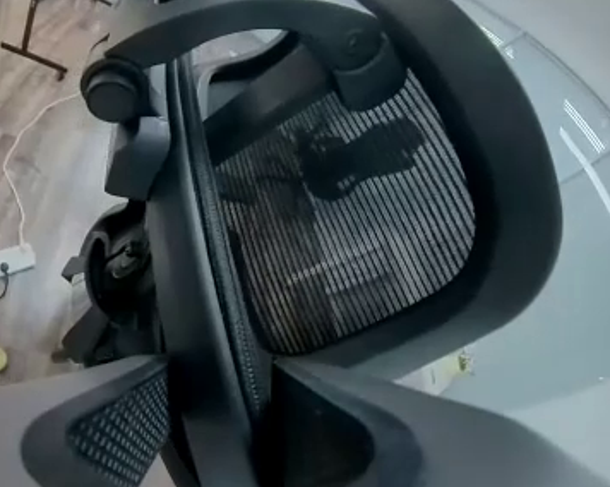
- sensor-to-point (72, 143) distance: 833 mm.
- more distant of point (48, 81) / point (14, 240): Point (48, 81).
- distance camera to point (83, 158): 862 mm.
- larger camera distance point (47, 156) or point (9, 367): Point (47, 156).
